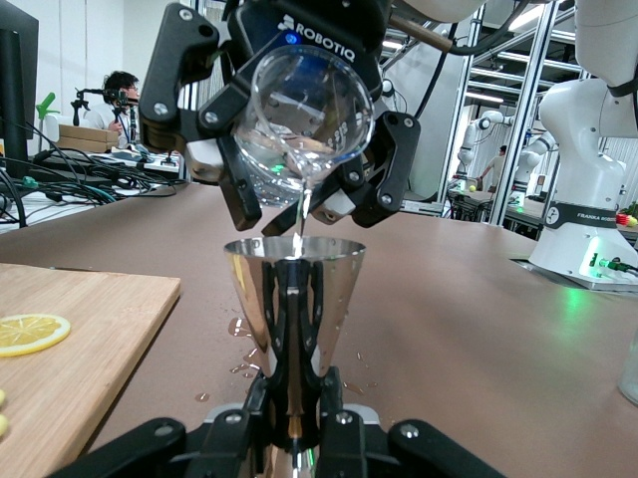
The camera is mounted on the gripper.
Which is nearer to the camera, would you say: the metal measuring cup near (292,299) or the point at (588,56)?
The metal measuring cup near (292,299).
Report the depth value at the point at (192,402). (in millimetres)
Approximately 265 millimetres.
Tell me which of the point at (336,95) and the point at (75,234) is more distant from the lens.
The point at (75,234).
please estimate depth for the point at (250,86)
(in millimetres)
Approximately 184 millimetres.
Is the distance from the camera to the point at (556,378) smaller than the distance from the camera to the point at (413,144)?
No.
